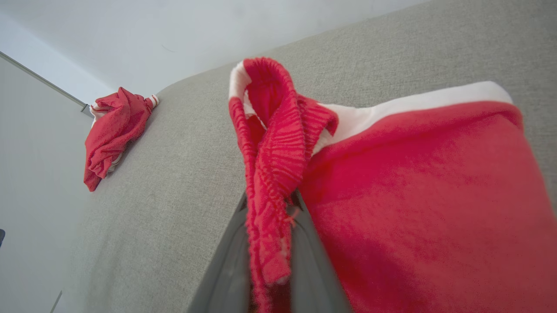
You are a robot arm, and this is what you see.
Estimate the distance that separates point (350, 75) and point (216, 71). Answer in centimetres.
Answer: 27.1 centimetres
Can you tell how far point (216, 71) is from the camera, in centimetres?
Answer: 37.8 centimetres
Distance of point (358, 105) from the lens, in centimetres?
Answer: 17.5 centimetres
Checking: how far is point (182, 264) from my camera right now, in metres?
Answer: 0.197 metres
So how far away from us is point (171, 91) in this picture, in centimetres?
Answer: 44.5 centimetres
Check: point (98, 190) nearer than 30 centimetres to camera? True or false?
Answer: false
